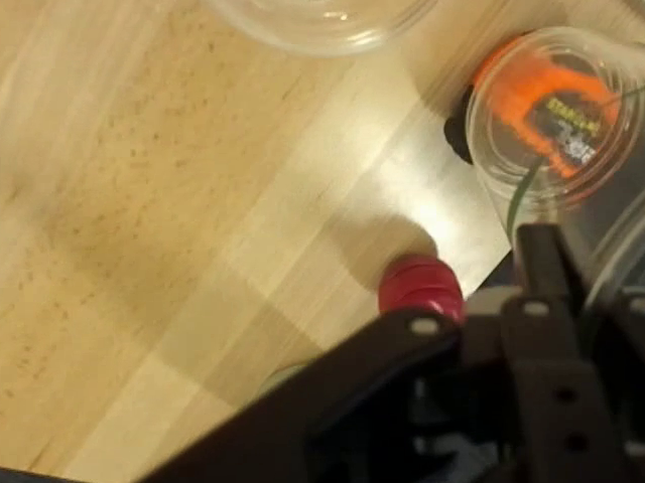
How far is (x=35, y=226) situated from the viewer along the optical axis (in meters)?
0.390

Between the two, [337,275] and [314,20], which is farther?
[337,275]

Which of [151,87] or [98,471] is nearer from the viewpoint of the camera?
[151,87]

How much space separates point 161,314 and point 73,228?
7.0cm

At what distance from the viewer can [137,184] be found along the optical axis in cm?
38.7

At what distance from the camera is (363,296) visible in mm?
457

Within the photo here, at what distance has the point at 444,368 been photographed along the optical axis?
115 mm

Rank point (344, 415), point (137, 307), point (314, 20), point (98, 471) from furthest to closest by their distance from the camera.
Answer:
1. point (98, 471)
2. point (137, 307)
3. point (314, 20)
4. point (344, 415)

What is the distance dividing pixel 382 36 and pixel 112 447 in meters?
0.302

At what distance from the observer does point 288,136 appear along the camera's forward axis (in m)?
0.388

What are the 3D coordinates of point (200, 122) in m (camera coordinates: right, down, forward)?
(-0.058, -0.058, 0.375)

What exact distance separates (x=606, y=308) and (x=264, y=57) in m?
0.270

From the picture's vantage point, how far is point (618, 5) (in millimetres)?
387

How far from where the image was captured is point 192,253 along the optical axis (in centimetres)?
41.4

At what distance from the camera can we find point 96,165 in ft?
1.242

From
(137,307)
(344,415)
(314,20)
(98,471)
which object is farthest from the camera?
(98,471)

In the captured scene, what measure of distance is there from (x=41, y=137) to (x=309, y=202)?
0.132 m

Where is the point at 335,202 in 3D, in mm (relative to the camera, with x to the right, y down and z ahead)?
(8, -22, 416)

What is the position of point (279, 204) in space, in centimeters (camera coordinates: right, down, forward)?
(-2.2, -2.0, 41.0)

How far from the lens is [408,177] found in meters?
0.417

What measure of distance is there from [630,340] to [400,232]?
326 millimetres

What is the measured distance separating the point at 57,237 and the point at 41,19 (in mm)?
110
